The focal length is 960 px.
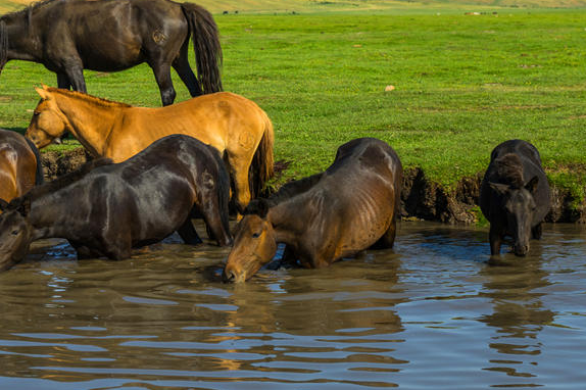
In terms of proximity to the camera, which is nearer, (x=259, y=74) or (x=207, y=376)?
(x=207, y=376)

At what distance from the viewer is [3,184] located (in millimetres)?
11735

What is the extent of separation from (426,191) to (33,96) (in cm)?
1233

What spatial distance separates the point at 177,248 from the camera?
11.4m

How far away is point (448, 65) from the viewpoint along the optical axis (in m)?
30.1

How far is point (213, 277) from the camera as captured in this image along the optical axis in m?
9.75

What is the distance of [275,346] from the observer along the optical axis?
23.4ft

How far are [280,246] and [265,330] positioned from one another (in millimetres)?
3927

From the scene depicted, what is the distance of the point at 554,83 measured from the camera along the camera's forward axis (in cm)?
2543

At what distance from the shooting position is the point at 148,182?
420 inches

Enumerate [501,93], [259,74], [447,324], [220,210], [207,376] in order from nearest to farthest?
[207,376] < [447,324] < [220,210] < [501,93] < [259,74]

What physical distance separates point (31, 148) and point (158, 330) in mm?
5560

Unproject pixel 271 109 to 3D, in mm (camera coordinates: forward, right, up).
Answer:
(20412, -469, 1818)

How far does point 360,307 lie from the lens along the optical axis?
847 cm

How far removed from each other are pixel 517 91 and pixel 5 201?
15479 mm

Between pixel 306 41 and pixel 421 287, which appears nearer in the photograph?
pixel 421 287

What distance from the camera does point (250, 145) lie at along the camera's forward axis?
41.4 feet

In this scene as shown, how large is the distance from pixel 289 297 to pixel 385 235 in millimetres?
2474

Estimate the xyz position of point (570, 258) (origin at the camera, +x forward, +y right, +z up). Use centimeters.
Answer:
(1039, 299, -69)

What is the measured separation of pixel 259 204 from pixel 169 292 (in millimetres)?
1314

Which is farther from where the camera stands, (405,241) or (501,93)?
(501,93)

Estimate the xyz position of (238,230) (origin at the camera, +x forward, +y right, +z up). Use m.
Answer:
(9.66, -0.55, -0.36)

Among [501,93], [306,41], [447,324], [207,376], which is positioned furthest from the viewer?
[306,41]
